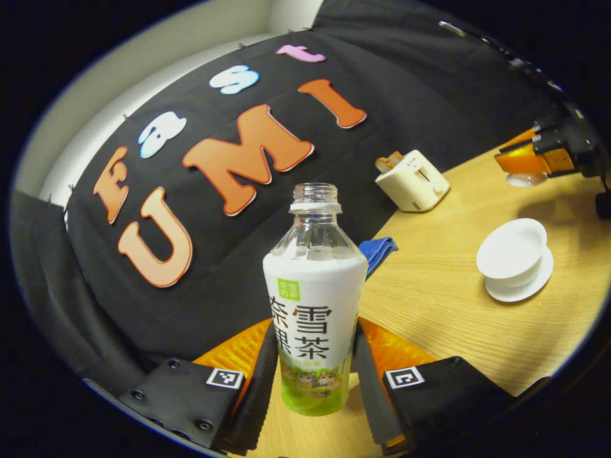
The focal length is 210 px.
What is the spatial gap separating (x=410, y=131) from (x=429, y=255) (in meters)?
0.753

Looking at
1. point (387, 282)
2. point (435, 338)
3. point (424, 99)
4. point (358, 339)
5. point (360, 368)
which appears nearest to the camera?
point (360, 368)

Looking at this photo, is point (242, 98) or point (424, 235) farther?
point (242, 98)

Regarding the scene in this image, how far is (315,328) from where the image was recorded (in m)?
0.097

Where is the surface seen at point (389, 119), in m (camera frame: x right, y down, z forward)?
(0.399, -0.606, 0.789)

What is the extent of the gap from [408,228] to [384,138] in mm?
499

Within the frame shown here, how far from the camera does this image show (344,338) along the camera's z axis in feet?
0.337

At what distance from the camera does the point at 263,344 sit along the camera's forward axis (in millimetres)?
100

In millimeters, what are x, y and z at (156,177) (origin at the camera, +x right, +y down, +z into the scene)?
(-633, -249, 671)

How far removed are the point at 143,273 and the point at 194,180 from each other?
1.652ft

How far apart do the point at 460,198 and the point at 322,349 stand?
564 mm

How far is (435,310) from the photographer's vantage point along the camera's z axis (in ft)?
0.766

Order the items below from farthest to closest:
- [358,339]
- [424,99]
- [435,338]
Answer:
[424,99]
[435,338]
[358,339]

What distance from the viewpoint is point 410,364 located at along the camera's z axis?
2.68 inches

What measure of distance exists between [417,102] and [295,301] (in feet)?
3.539

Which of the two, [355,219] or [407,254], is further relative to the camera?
[355,219]

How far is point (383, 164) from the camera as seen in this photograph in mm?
660

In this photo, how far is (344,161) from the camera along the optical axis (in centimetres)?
74.6

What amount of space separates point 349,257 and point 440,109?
1.064 meters

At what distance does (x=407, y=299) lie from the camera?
310 millimetres

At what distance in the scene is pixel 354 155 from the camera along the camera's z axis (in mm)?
753

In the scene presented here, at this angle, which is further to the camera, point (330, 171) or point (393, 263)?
point (330, 171)

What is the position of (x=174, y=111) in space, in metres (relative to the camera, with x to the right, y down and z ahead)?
(-0.651, -0.658, 0.684)
